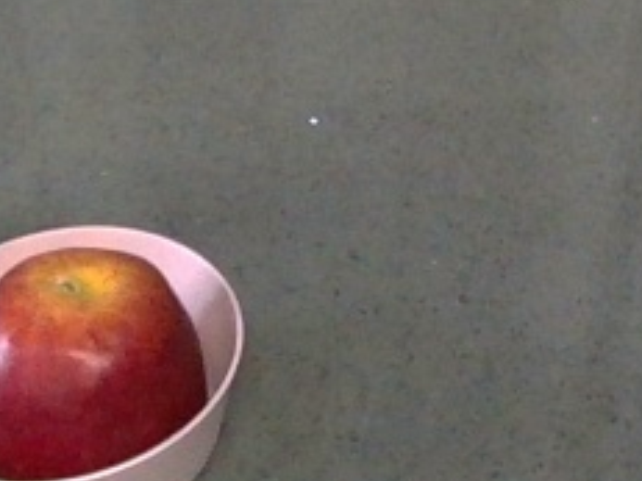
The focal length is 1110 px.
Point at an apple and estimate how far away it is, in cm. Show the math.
Location: (87, 373)
Edge pixels: (58, 252), (101, 467)
Size in pixels = sqrt((101 - 58)^2 + (467 - 252)^2) = 219 px
Actual size ≈ 7.0 cm
Depth = focal length * actual size / size in pixels = 1110 * 7.0 / 219 = 35.5 cm
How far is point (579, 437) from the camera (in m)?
0.40
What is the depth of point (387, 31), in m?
0.68
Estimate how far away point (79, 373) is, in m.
0.34
